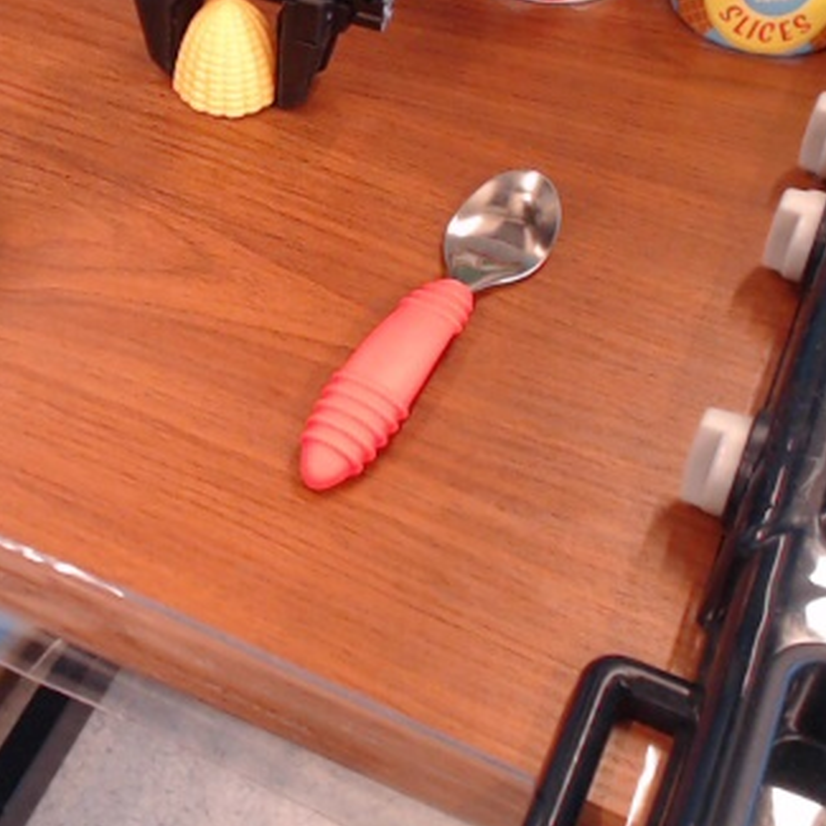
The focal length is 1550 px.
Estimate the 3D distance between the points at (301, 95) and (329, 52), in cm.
2.2
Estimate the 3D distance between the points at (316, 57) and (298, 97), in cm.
2.1
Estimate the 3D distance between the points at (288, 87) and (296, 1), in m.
0.038
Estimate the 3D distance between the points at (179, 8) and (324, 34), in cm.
5.9
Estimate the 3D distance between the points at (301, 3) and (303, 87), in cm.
3.6
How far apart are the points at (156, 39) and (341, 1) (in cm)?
7.1
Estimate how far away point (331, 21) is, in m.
0.502
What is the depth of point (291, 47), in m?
0.509
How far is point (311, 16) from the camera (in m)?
0.496
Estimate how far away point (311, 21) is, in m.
0.497
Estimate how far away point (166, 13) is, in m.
0.522
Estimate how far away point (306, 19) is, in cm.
49.8
